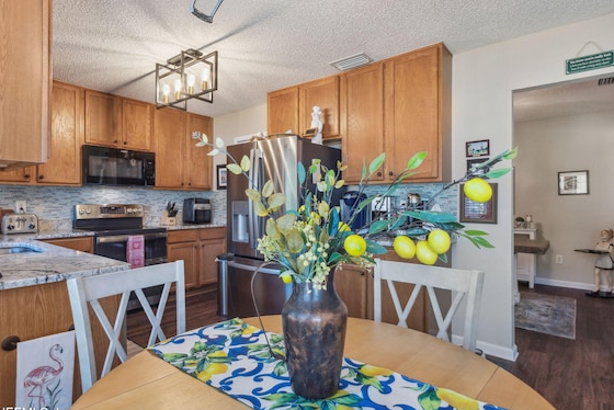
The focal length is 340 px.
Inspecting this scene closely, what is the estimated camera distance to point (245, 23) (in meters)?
2.25

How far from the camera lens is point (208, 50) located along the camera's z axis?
2.67 m

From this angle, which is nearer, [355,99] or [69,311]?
[69,311]

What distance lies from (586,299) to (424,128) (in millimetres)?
3286

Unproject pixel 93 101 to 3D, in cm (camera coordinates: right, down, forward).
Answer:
(-229, -111, 361)

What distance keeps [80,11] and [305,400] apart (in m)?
2.53

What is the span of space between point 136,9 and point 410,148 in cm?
213

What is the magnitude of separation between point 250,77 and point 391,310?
8.00 ft

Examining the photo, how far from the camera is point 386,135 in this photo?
2862 millimetres

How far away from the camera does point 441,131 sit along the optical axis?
8.49ft

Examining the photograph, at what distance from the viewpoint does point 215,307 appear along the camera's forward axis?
3.65 meters

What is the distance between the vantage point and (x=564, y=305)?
3858 millimetres

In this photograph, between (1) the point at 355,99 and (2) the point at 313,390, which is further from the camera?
(1) the point at 355,99

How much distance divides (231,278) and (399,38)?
8.18ft

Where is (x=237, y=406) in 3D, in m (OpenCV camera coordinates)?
(-0.15, 0.44, 0.75)

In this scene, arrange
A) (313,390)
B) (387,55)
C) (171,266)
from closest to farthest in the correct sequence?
1. (313,390)
2. (171,266)
3. (387,55)

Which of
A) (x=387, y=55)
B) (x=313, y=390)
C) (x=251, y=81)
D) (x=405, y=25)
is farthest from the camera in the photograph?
(x=251, y=81)

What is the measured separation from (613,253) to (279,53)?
15.7 feet

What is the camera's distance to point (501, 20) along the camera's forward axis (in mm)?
2234

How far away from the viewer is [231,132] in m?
4.60

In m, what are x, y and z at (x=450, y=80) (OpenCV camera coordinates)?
(1.15, -1.00, 2.74)

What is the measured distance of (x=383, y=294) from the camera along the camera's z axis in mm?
2533
